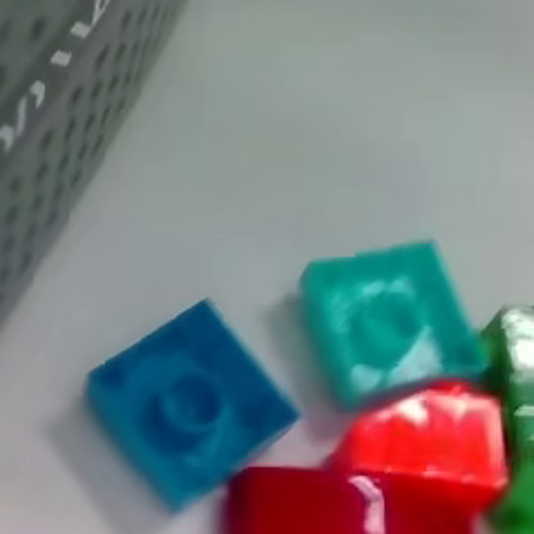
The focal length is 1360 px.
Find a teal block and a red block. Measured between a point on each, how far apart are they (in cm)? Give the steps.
Teal block: at (387, 325), depth ~ 29.5 cm
Red block: at (289, 515), depth ~ 26.4 cm
Offset across the image ~ 3.9 cm
Depth offset = 29.5 - 26.4 = 3.1 cm
Straight-line distance = sqrt(offset across the image**2 + depth offset**2) = sqrt(3.9**2 + 3.1**2) = 5.0 cm
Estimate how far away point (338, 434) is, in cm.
28.8
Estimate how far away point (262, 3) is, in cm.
35.2
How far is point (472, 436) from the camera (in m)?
0.279
